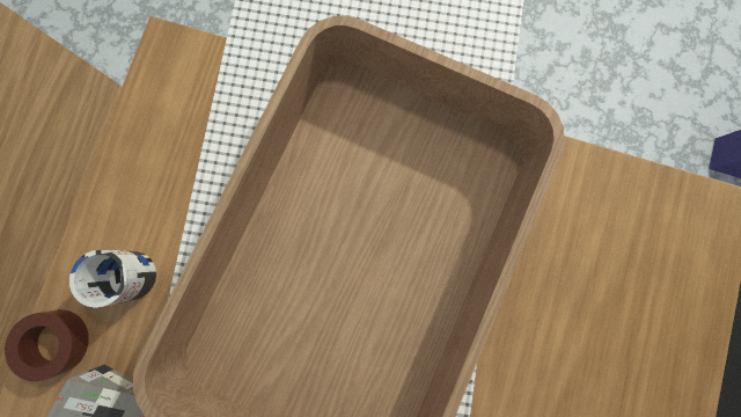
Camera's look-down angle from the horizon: 83°
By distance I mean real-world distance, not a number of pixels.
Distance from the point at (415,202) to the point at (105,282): 10.5 in
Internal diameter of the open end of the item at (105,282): 1.4 in
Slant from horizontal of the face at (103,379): 90°
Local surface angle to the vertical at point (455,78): 1°
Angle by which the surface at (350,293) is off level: 0°
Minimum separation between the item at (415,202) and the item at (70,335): 3.0 in
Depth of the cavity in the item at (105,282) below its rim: 1.6 in
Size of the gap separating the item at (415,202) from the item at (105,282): 1.7 in
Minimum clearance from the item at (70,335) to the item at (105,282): 1.3 in
